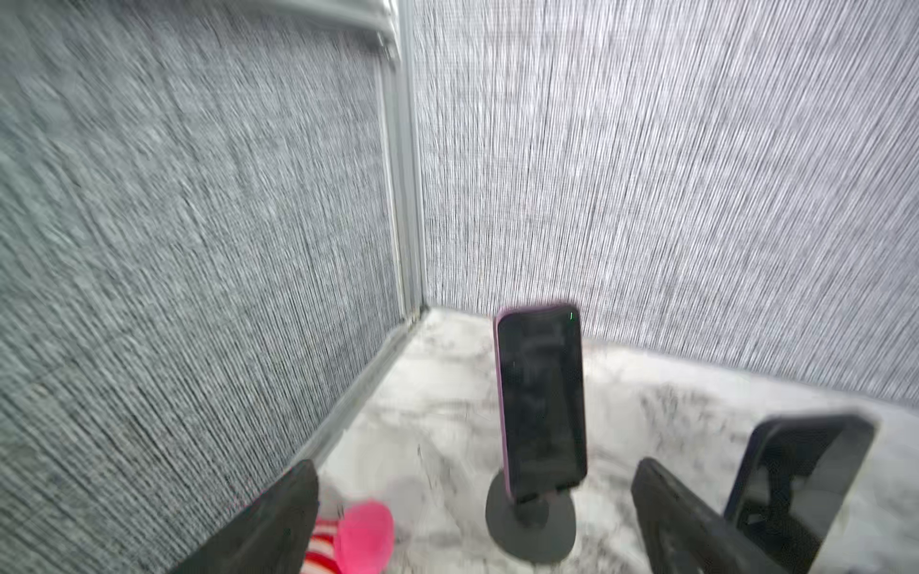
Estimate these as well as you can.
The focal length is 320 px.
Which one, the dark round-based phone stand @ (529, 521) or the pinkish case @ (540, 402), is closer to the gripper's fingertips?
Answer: the pinkish case
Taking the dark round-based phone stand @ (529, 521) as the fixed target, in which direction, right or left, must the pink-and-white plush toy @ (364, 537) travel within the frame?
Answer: right
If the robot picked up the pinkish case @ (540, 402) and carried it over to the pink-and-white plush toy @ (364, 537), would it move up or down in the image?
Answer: down
